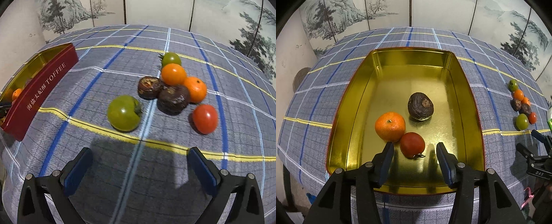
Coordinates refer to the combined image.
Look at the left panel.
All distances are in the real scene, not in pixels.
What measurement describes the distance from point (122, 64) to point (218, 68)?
227 mm

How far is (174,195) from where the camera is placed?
84mm

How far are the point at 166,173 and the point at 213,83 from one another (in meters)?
0.180

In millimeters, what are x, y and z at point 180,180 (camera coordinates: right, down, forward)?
(42, 68, 93)

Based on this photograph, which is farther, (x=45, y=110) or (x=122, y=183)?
(x=45, y=110)

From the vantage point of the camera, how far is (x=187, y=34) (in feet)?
1.248

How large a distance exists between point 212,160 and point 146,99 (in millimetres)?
116

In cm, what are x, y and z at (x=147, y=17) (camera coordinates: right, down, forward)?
(6.4, -71.3, 63.7)

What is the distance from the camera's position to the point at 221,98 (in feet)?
0.509

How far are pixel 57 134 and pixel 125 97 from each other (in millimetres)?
105

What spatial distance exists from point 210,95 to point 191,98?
0.055m

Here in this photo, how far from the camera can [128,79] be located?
0.585 feet

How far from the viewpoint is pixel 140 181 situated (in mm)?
95

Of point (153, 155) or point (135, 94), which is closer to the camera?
point (153, 155)

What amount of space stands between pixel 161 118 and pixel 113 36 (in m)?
0.360

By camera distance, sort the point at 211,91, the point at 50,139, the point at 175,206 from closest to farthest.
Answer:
the point at 175,206 → the point at 50,139 → the point at 211,91

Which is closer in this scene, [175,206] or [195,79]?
[175,206]

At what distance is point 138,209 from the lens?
77mm

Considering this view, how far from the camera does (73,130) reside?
0.127 m

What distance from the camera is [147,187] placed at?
91mm

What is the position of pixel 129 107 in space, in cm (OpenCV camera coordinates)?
(-0.8, -0.4, 10.9)

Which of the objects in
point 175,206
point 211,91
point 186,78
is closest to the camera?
point 175,206

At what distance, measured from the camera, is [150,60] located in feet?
0.711
